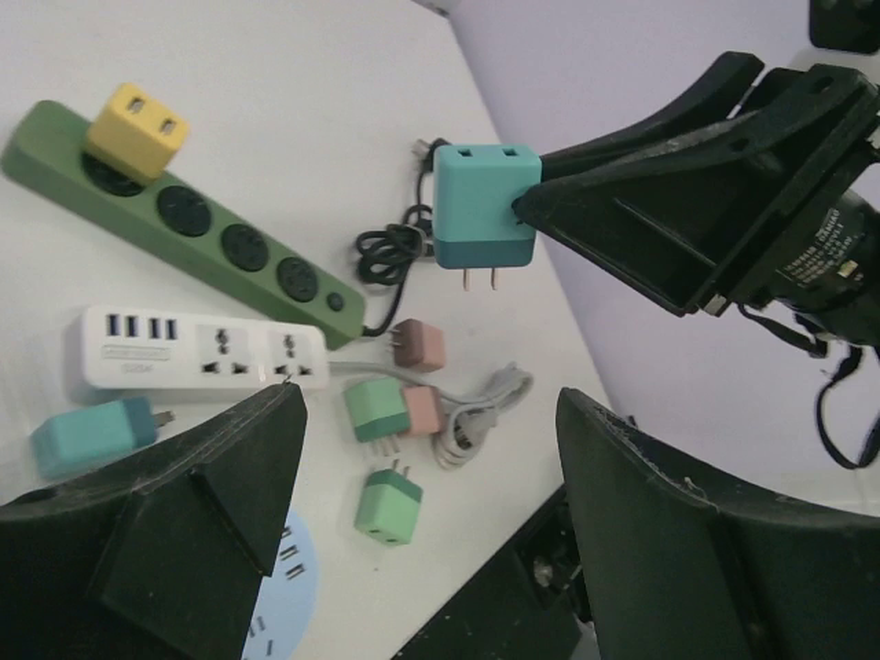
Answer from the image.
1. To get the plug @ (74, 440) closer to the gripper, should someone slide it left or right in the camera image?
right
2. In a left-right flipped copy of this picture, which side would the round blue socket be on relative to the plug, left or right?
left
3. To drop the round blue socket out of the shot soonest, which way should the camera pan, right or left?
right
